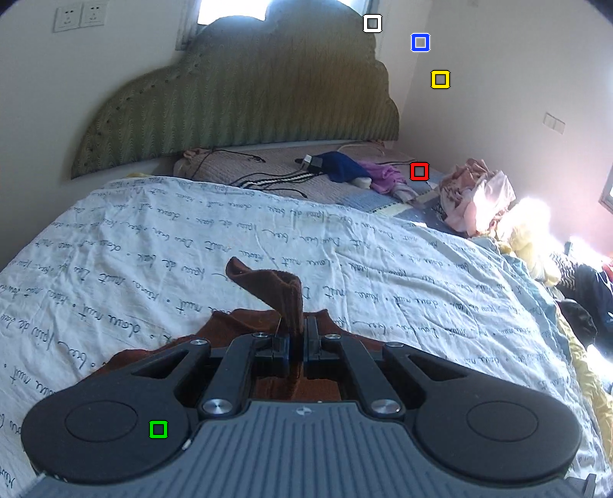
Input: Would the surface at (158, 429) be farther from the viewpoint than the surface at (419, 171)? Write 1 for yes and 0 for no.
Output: 0
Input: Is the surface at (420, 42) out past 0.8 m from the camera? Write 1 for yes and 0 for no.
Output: 1
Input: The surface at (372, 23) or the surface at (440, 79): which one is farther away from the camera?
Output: surface at (440, 79)
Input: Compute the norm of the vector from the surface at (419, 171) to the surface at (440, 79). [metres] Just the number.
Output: 1.03
